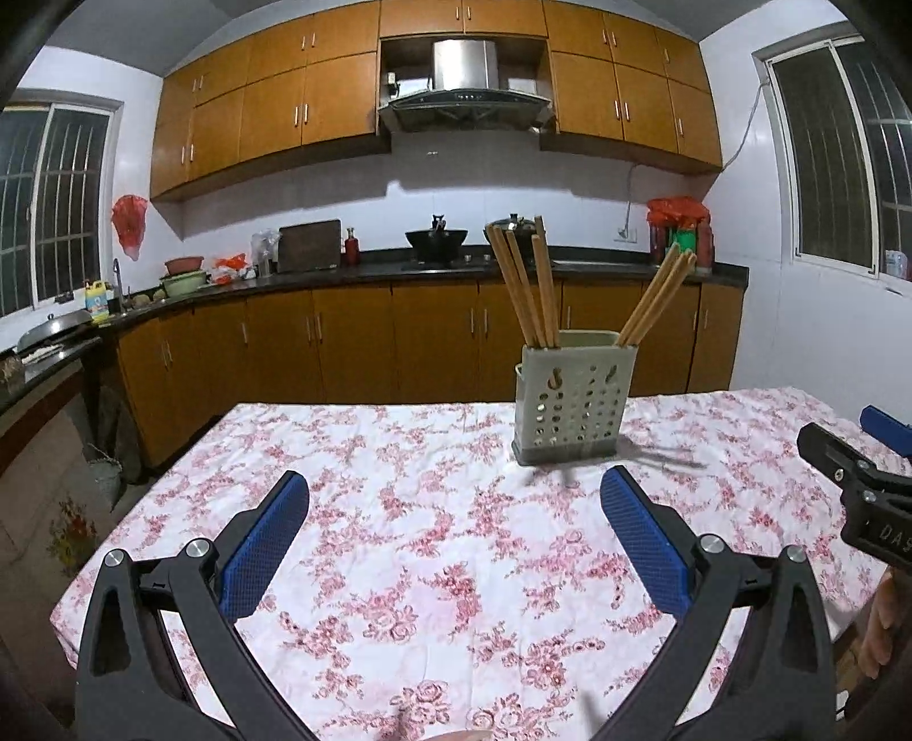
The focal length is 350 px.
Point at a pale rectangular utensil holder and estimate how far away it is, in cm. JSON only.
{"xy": [574, 387], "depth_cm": 36.8}
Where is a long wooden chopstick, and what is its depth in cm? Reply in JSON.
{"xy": [685, 261], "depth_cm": 29.1}
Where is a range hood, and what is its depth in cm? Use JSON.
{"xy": [467, 96], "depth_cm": 131.6}
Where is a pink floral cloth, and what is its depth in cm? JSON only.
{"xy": [451, 587], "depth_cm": 24.2}
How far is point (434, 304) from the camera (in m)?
1.539
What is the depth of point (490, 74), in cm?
137.2
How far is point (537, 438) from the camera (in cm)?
39.1
